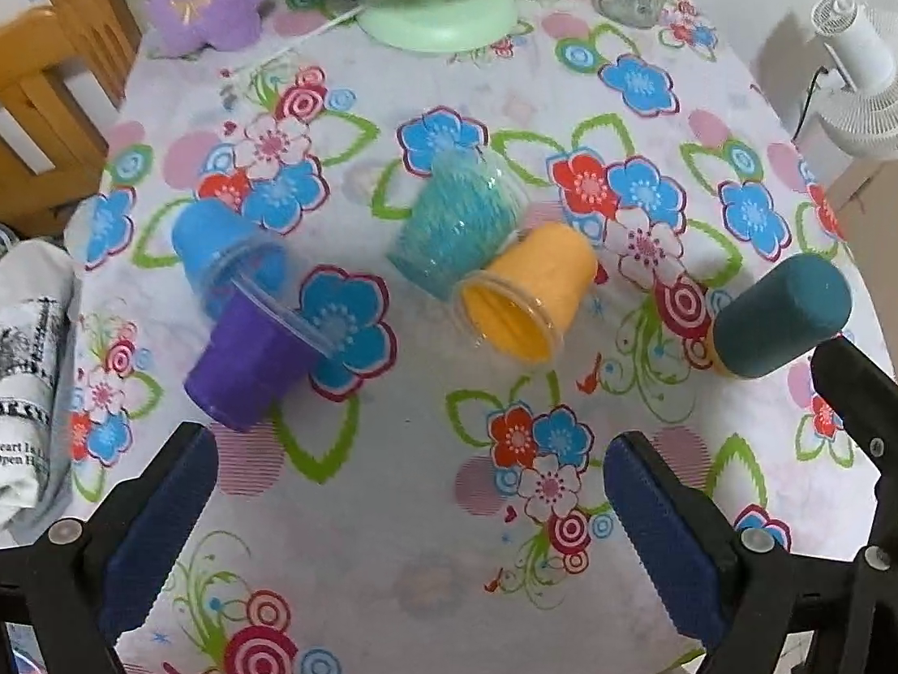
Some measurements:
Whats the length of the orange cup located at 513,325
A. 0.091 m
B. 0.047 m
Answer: A
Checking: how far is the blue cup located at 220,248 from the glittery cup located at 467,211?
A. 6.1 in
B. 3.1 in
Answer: A
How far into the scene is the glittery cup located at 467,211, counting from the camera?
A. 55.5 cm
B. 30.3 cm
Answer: B
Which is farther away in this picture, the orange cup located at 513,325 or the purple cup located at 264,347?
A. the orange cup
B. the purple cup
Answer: A
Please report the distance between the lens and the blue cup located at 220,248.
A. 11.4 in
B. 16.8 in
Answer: A
